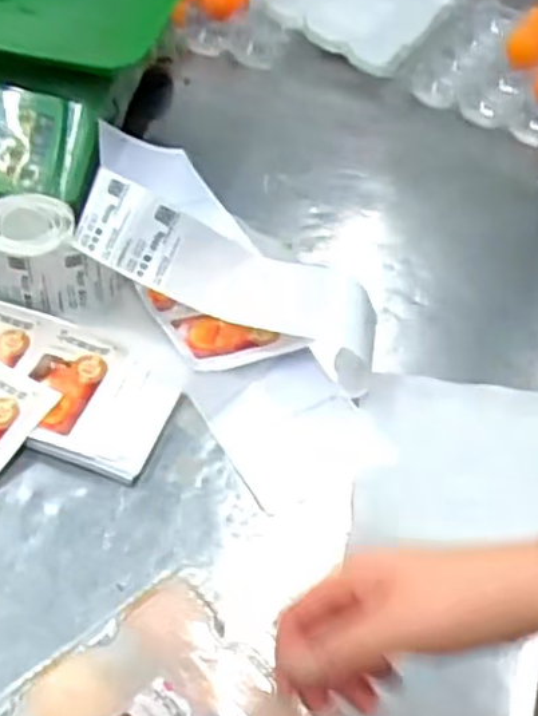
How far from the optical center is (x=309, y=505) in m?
0.578

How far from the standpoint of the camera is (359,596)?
37.1 centimetres

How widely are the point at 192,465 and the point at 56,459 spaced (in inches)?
3.77

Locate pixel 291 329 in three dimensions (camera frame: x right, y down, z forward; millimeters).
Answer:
(16, -18, 648)

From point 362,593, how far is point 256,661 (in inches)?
4.66

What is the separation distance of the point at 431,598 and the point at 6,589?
11.33 inches

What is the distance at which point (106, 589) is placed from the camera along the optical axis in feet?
1.729

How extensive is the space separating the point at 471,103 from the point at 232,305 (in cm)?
43.5

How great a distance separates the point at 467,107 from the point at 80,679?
0.723 metres

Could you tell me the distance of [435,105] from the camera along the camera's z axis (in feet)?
3.052

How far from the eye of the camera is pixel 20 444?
23.27 inches

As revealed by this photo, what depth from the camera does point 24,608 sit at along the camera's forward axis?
51.3cm

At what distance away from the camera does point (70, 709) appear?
1.376 feet

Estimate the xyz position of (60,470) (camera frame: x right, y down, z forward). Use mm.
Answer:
(-147, 80, 592)

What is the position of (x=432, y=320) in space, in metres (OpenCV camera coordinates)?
(0.135, -0.028, 0.727)

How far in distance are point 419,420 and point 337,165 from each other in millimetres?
335

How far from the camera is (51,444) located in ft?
1.949

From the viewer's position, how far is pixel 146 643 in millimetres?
446
